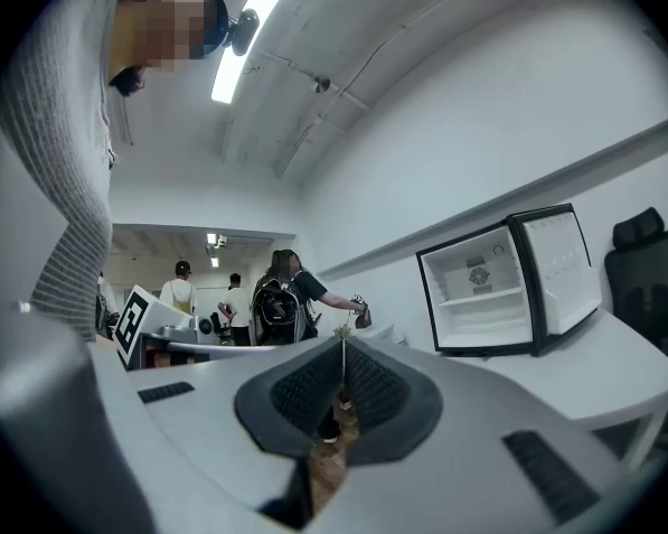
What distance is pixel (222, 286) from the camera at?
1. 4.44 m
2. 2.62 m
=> 1
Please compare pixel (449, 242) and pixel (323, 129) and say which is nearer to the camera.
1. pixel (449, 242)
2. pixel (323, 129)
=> 1
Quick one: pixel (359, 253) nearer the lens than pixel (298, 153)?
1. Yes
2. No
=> 1
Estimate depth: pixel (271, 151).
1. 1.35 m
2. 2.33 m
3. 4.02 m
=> 2
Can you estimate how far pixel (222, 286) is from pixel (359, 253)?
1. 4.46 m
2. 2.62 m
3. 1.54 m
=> 1
